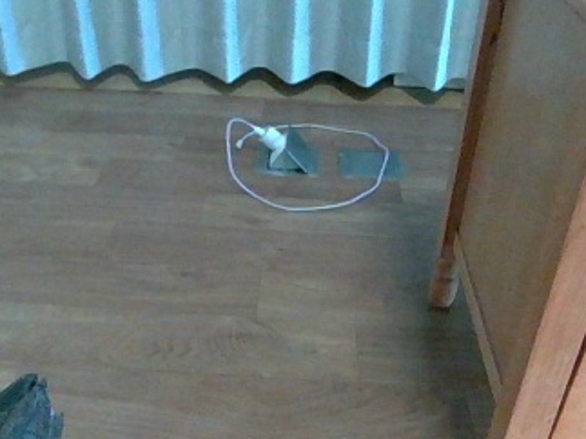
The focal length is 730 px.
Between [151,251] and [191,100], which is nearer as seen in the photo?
[151,251]

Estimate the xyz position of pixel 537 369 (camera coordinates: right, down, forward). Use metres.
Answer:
(0.191, 0.117, 0.564)

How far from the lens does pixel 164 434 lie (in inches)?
31.13

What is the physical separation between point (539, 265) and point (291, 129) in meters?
0.995

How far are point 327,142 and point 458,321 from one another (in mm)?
585

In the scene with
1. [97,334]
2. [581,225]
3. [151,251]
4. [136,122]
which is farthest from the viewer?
[136,122]

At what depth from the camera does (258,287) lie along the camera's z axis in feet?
3.396

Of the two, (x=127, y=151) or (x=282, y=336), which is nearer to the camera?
(x=282, y=336)

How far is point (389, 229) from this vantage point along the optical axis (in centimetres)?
119.3

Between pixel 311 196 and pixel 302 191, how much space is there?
26 millimetres

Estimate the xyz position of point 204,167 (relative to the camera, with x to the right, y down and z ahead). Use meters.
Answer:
(-0.165, -0.095, 1.349)

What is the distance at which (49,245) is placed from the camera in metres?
1.100

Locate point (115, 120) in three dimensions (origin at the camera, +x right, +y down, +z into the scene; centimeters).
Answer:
(-37.2, -20.6, 151.7)

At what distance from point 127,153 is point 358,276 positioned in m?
0.560

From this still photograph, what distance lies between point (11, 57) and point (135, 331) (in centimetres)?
95.1

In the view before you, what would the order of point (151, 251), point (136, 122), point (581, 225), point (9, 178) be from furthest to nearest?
point (136, 122), point (9, 178), point (151, 251), point (581, 225)

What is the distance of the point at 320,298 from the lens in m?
1.021

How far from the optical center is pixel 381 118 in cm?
159.6

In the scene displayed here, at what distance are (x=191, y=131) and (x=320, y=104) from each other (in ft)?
1.070

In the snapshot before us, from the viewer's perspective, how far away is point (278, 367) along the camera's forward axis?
2.934 ft

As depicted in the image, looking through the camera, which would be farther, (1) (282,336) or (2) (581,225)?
(1) (282,336)

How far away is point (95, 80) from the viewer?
169.3cm

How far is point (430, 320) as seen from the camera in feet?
3.241
